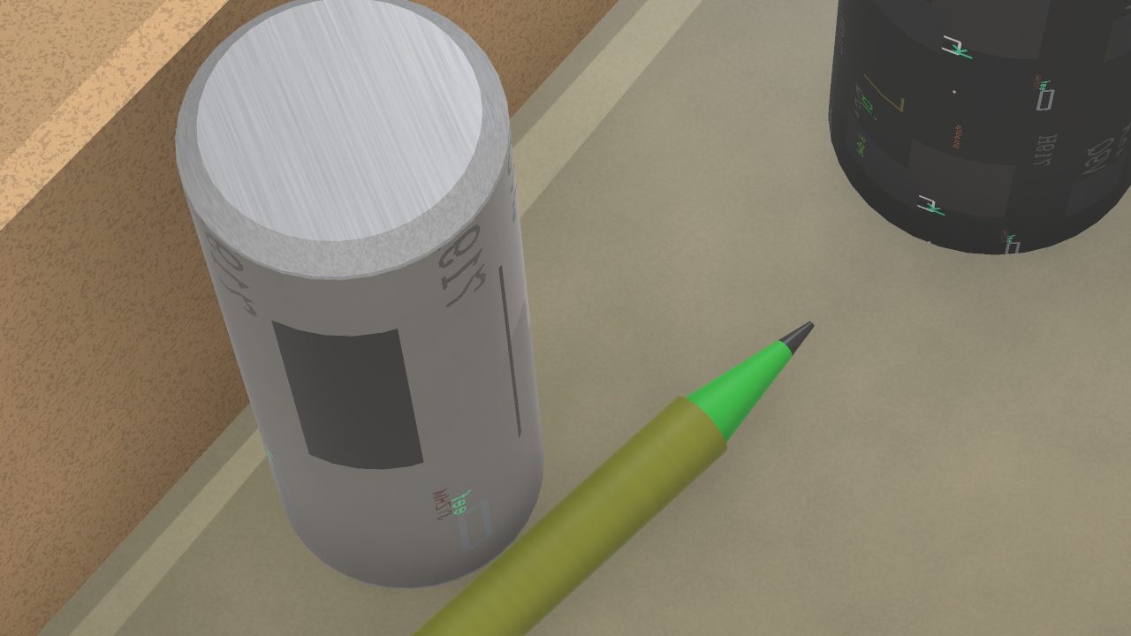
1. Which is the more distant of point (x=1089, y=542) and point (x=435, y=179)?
point (x=1089, y=542)
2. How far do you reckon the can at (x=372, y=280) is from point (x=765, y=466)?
14.6 cm
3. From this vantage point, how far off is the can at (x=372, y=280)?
41.9 cm
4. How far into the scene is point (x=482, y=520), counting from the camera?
51.2 cm
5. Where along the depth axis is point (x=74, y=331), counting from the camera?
47.4 cm
